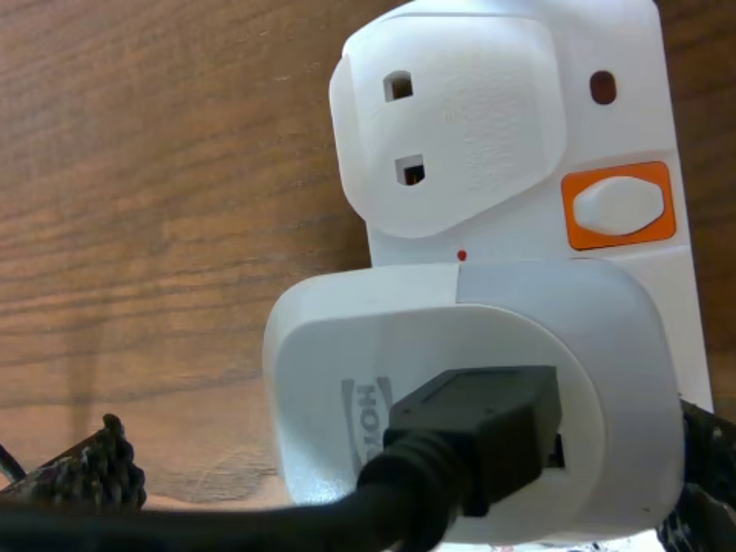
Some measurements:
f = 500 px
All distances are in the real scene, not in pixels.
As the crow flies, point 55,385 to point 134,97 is 0.110 metres.
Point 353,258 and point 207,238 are 0.050 metres apart.
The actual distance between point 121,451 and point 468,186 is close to 0.085 metres.
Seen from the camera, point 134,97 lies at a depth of 0.165 metres.
